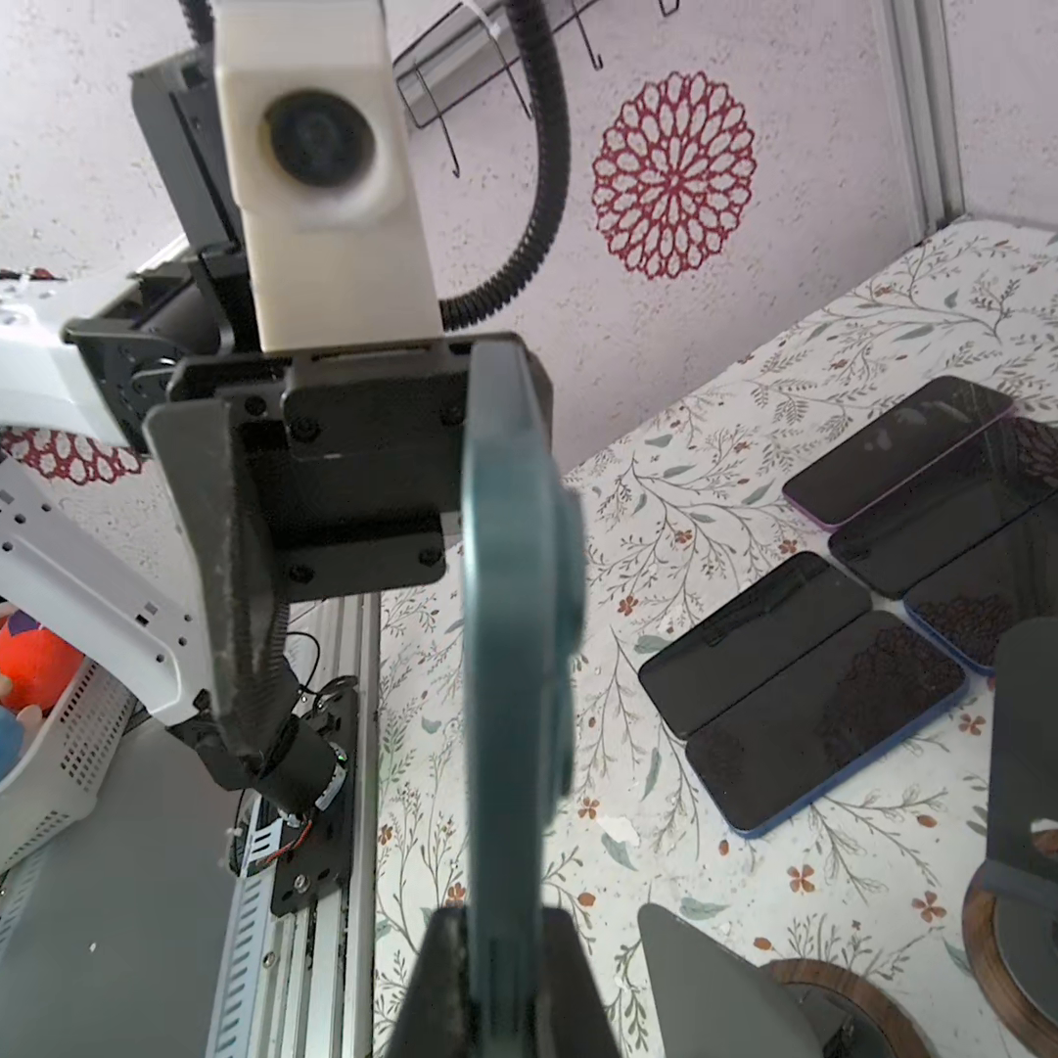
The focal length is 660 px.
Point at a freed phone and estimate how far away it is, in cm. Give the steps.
Position in the image: (774, 621)
Endpoints: (655, 704), (842, 574)
Apparent size = √((842 − 655)² + (704 − 574)²) = 228 px
Physical size ≈ 14.6 cm
Depth = focal length × physical size / apparent size = 660 × 14.6 / 228 = 42.3 cm
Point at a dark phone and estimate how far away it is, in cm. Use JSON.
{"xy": [1022, 458], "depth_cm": 41.5}
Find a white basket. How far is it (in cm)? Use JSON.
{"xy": [43, 797], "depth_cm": 73.1}
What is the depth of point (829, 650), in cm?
39.9
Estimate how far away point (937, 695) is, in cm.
34.5
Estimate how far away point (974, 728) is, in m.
0.34
